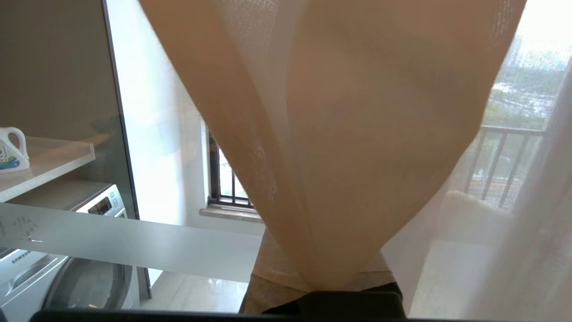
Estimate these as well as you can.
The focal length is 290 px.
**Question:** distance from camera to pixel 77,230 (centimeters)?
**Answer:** 36.1

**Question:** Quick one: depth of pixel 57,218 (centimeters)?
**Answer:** 36.7

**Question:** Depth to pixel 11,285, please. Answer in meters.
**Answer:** 0.892

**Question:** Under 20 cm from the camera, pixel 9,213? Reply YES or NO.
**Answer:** NO

